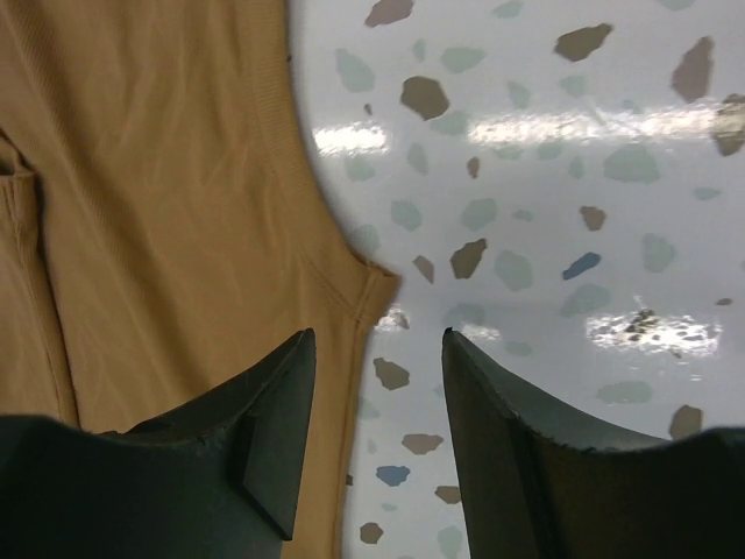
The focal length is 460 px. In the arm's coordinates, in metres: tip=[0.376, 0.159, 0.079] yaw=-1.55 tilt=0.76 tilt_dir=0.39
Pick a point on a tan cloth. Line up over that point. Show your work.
Tan cloth: at (177, 245)
Spot straight below the gripper: (426, 301)
Error right in the picture: about -0.135 m
Error up in the picture: about 0.023 m
Picture right, in the arm's axes = (cos(yaw), sin(yaw)) = (cos(-1.55), sin(-1.55)) = (0.021, -1.000)
Picture up, in the arm's axes = (-sin(yaw), cos(yaw)) = (1.000, 0.021)
Move = error right * picture right + error up * picture up = -0.135 * (0.021, -1.000) + 0.023 * (1.000, 0.021) = (0.020, 0.135) m
Target = tip + move = (0.376, 0.159) + (0.020, 0.135) = (0.396, 0.294) m
Distance to move = sqrt(0.020^2 + 0.135^2) = 0.136 m
Lined up already (within 0.02 m)? 0.136 >= 0.02, so no
